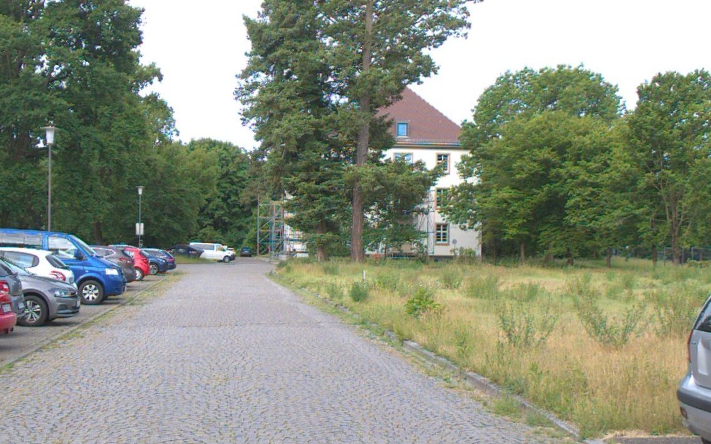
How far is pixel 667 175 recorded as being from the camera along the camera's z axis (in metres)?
58.9

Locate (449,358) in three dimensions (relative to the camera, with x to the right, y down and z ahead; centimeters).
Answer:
(133, 186, 1468)

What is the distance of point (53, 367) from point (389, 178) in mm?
52348

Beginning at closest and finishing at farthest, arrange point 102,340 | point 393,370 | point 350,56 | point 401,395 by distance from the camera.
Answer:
point 401,395 < point 393,370 < point 102,340 < point 350,56

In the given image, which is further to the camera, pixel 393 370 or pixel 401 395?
pixel 393 370

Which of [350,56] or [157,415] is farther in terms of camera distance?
[350,56]

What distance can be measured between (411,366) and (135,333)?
20.7ft

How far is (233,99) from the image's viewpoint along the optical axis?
242ft

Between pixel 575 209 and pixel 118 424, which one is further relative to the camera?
pixel 575 209

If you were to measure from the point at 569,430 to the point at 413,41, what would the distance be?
196 feet

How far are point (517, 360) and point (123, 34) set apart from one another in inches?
2760

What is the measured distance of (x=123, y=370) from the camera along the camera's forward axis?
40.9 ft

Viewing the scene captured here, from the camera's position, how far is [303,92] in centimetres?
7058

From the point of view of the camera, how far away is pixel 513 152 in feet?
254

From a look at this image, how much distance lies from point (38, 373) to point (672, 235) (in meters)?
54.4

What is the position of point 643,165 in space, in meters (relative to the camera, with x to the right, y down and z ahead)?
(17.46, -3.24, 63.80)

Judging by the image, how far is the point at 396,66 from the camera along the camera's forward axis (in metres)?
67.0

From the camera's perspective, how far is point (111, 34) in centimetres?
7615

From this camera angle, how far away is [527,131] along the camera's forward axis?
76410 mm

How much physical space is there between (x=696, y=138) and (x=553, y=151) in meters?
18.3

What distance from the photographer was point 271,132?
70499mm

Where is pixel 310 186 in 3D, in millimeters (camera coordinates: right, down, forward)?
(-3093, -2345, 69173)

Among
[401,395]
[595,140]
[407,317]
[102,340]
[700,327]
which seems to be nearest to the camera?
[700,327]
